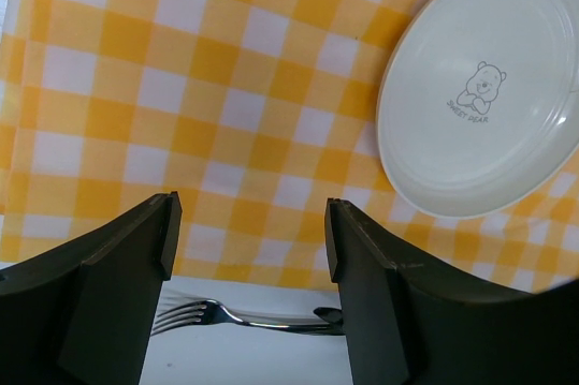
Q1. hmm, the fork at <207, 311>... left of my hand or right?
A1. Going by the photo, left.

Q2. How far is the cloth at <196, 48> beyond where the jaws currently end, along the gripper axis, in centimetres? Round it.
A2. 13 centimetres from the fingertips.

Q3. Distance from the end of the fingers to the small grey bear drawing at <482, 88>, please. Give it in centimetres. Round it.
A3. 25 centimetres, roughly.

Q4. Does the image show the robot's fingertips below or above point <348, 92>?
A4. The robot's fingertips appear below point <348, 92> in the image.

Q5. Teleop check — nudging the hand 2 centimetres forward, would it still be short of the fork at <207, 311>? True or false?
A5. True

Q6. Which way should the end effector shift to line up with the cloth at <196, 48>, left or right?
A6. Left, no doubt.

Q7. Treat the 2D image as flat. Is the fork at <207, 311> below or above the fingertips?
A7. The fork at <207, 311> appears below the fingertips in the 2D image.

